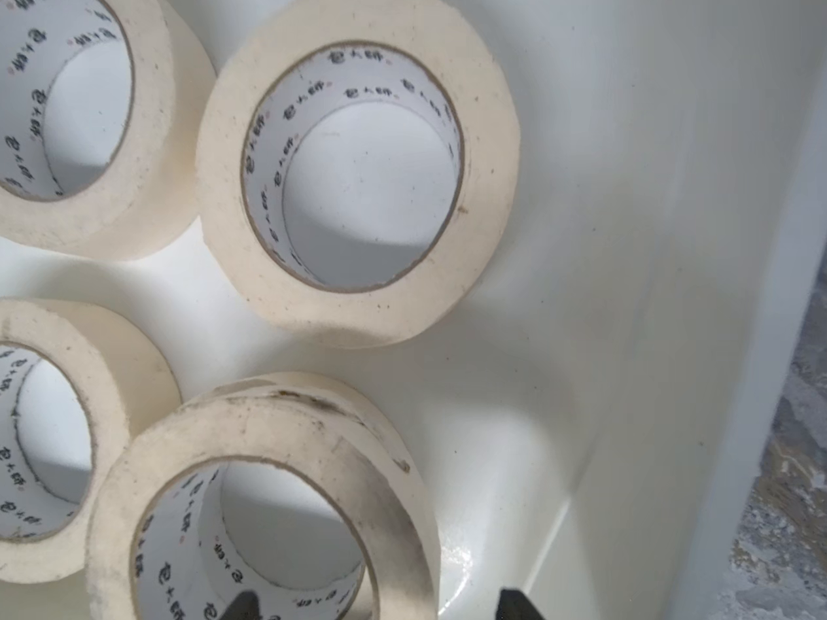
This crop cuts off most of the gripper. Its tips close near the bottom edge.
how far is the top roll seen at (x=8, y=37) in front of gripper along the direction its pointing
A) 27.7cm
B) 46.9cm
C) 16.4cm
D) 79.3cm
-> C)
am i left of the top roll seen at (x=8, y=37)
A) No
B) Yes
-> A)
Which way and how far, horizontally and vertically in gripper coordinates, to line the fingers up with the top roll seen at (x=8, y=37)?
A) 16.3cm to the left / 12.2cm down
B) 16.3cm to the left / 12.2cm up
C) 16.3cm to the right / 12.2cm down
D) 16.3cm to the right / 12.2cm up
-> B)
